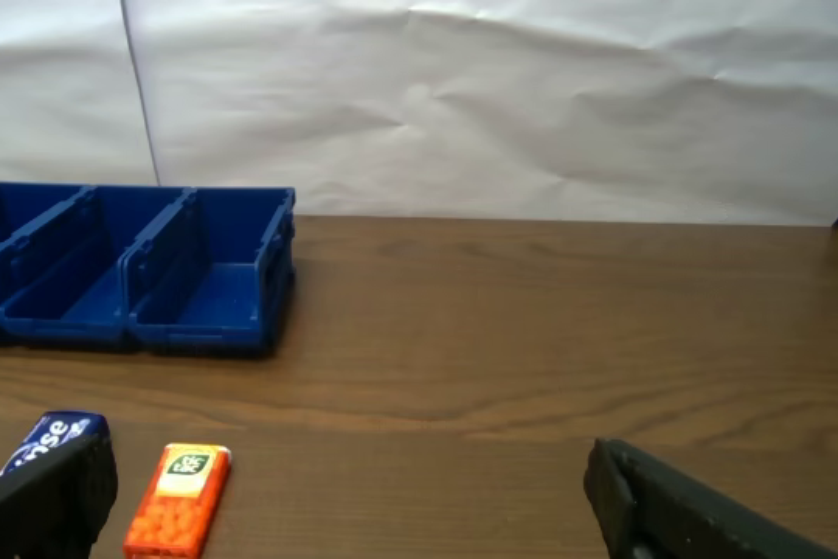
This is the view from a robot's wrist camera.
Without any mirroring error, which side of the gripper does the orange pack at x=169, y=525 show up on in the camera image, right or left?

left

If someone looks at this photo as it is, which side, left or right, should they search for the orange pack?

left

